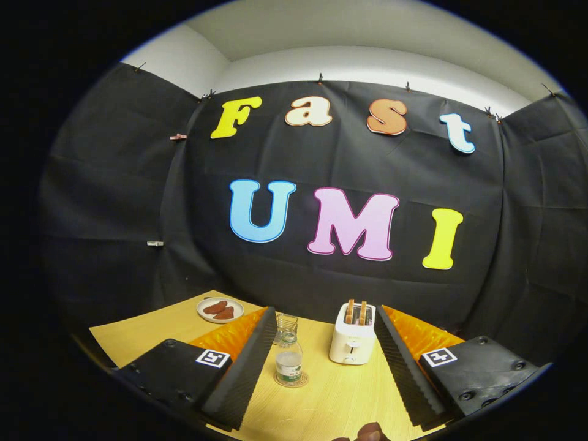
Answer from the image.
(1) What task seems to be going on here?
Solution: Possibly making toast
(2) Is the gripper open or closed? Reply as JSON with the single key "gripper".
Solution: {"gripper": "open"}
(3) i need the depth for pixel (182, 239)
Answer in a sentence.
Solution: I'd say 103.7 cm.
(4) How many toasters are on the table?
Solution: There is one toaster on the table.
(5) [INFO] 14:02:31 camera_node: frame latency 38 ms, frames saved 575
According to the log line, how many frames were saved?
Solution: 575 frames
(6) The white plate at (220, 309) is how far from the camera? Answer in a sentence.
Solution: The depth is 72.1 cm.
